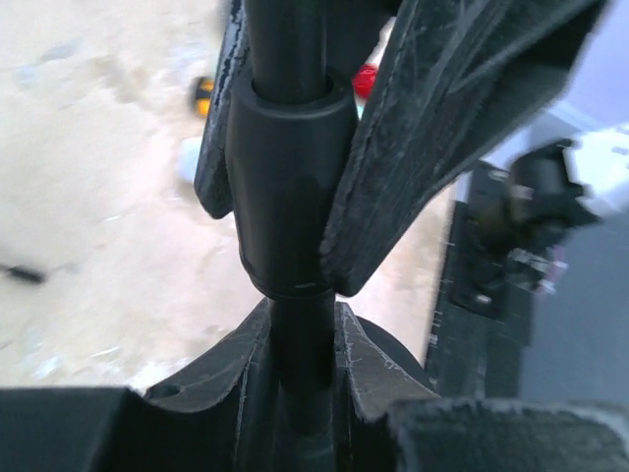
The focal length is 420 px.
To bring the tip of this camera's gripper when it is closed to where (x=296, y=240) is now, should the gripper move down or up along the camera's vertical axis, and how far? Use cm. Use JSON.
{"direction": "up", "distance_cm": 2.5}

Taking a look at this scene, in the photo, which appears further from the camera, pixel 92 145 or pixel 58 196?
pixel 92 145

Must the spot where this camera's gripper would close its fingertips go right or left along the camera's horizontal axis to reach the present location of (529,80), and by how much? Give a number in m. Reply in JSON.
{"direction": "right", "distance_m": 0.052}

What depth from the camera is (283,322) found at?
99 mm

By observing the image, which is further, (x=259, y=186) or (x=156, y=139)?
(x=156, y=139)

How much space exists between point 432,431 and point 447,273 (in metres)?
0.455

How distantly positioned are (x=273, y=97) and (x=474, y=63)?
0.114 ft

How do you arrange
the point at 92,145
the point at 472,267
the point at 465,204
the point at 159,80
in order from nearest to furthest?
the point at 92,145
the point at 159,80
the point at 472,267
the point at 465,204

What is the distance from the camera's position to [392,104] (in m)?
0.062

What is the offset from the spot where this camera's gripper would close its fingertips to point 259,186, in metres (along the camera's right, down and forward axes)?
(-0.008, -0.035, -0.070)

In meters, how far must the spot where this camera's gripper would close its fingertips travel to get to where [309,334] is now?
0.048

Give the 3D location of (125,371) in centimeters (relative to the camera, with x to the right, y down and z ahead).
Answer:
(-15.0, 10.8, 34.0)

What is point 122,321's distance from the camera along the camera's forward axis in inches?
13.82

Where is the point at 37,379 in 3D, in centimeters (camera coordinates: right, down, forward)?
(-20.6, 10.7, 32.0)

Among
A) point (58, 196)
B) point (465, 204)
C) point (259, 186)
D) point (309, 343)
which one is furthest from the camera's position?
point (465, 204)

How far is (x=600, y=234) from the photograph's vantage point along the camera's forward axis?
22.19 inches

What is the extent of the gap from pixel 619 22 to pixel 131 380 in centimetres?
69.0

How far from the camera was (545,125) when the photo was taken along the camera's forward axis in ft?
1.993

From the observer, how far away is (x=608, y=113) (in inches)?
25.22

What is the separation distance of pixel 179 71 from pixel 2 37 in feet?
0.508

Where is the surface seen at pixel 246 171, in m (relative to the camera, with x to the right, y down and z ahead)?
(-0.012, -0.012, 0.078)

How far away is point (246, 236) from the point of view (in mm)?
90

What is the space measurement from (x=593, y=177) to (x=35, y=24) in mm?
529

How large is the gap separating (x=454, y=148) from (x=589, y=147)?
0.338 m

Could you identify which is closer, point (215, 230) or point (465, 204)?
point (215, 230)

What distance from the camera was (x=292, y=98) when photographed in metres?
0.072

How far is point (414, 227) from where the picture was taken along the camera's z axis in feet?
1.567
